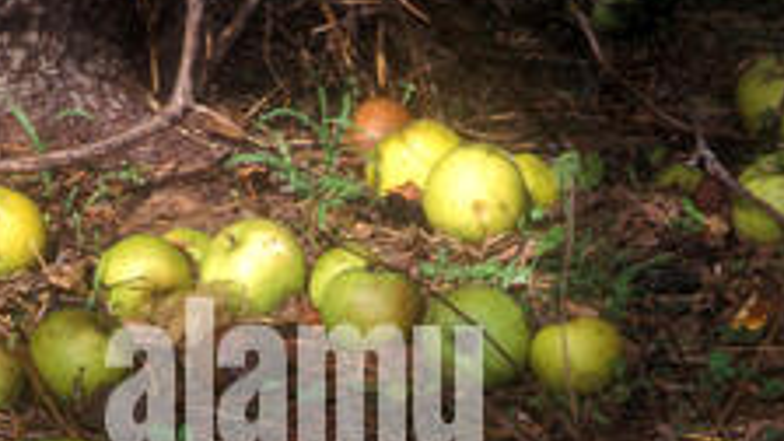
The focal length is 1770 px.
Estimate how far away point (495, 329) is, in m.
3.670
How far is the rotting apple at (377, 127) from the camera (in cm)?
463.7
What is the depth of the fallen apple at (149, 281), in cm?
390.6
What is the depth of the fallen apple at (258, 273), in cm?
392.0
